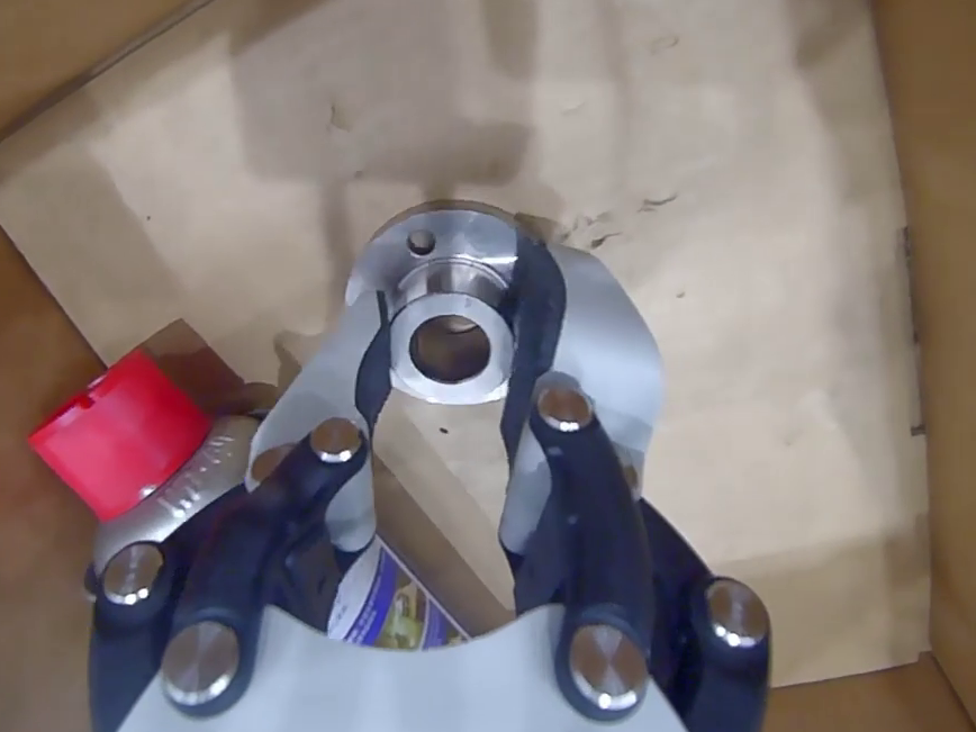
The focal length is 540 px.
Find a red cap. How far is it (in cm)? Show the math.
Location: (134, 427)
Edges: (83, 392), (165, 479)
Apparent span = √((165 - 83)² + (479 - 392)²) = 120 px
Actual span ≈ 2.7 cm
Distance = focal length × actual span / apparent span = 540 × 2.7 / 120 = 12.2 cm
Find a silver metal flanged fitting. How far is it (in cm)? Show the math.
Location: (443, 263)
Edges: (427, 400), (434, 205)
Apparent span = √((434 - 427)² + (400 - 205)²) = 195 px
Actual span ≈ 4.5 cm
Distance = focal length × actual span / apparent span = 540 × 4.5 / 195 = 12.5 cm
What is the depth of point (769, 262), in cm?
12.4
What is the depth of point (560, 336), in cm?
9.6
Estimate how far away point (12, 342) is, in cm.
14.4
